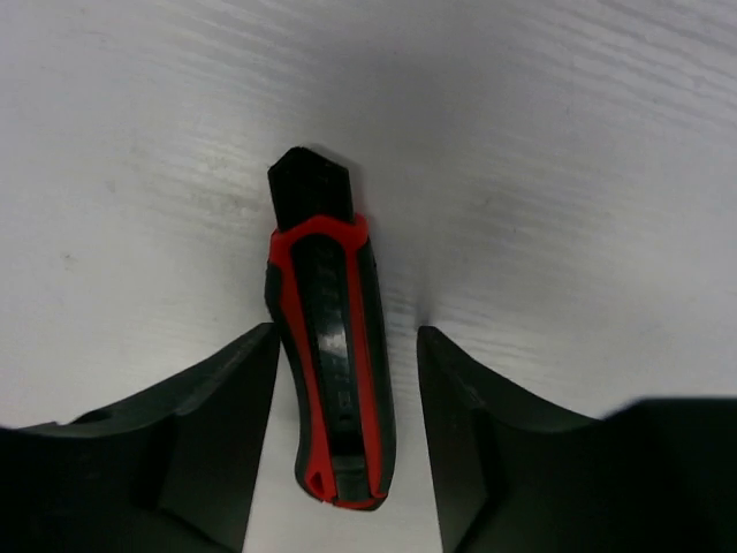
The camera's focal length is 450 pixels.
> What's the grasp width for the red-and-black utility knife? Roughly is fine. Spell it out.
Three centimetres
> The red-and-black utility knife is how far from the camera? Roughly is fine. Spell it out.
Thirteen centimetres
